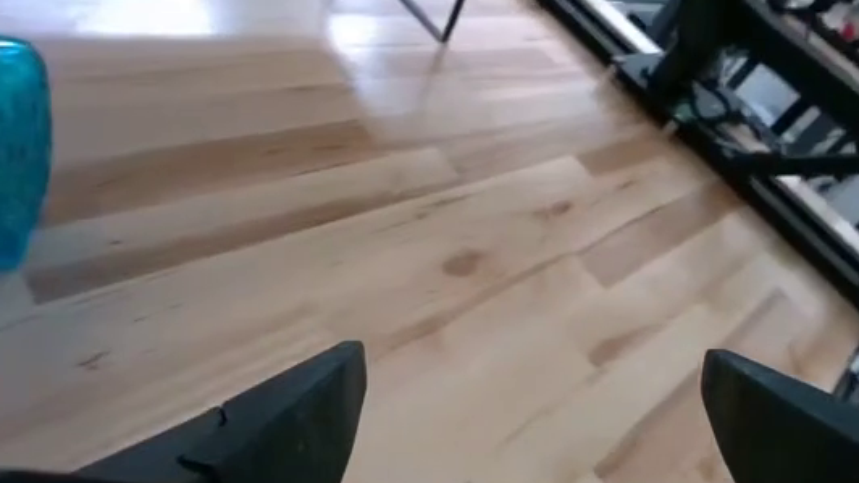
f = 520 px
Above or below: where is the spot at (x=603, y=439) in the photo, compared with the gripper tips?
Below.
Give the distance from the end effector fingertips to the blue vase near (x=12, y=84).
Roughly 9.6 inches.
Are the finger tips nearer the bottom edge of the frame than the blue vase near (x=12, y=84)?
Yes.
